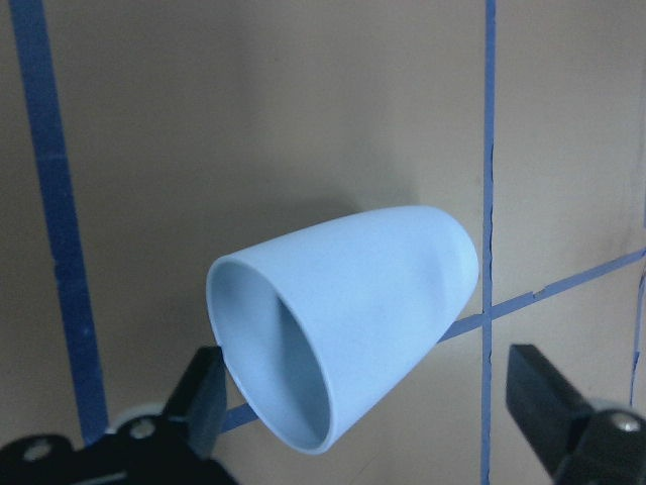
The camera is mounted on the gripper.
In the gripper's frame of reference, is the cup up or down from the jaws' axis, and how much? (in centimetres) Tell me briefly. Answer: Jog 1.8cm up.
How far does the cup sit to either side of the jaws? (in centimetres) Tell me briefly. Answer: Maybe 1.3cm left.
Along the viewing direction, how far away is the cup? (in centimetres) Tell me briefly. Answer: 15.0cm.
